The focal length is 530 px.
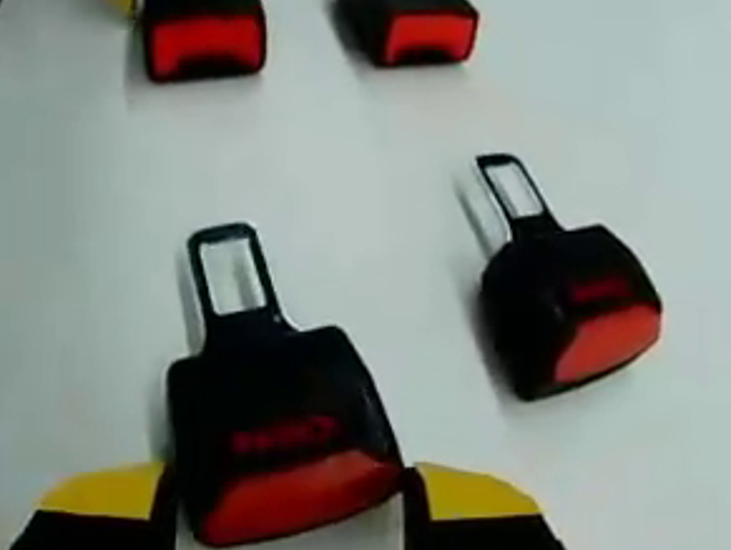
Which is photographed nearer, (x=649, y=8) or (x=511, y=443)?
(x=511, y=443)

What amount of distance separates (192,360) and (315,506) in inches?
1.81

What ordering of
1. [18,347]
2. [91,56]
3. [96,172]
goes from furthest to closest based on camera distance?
[91,56] → [96,172] → [18,347]

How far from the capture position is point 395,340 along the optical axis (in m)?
0.163

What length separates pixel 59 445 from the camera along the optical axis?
0.405 feet

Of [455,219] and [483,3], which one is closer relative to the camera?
[455,219]

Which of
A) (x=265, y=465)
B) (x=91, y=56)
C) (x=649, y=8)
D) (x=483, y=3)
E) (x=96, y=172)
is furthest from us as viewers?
(x=649, y=8)

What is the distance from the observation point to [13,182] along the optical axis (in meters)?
0.161

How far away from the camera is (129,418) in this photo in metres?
0.133

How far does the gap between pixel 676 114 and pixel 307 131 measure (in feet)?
0.746

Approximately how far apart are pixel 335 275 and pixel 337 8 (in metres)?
0.160

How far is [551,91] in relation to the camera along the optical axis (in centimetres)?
25.1

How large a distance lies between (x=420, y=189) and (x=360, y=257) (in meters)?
0.040

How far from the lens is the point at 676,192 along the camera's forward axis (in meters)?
0.232

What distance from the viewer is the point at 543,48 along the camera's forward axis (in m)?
0.273

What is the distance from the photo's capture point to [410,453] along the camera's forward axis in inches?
5.74

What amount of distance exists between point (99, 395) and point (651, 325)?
165 mm

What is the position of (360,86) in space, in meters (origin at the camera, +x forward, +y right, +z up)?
(0.222, -0.001, 0.081)

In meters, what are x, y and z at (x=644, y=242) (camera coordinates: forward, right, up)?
(0.208, 0.121, 0.010)

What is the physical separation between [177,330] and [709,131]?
1.029ft

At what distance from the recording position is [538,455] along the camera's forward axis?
0.153m

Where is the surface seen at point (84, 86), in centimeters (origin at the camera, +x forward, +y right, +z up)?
(19.2, -11.7, 7.9)

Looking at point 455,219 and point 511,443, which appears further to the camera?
point 455,219
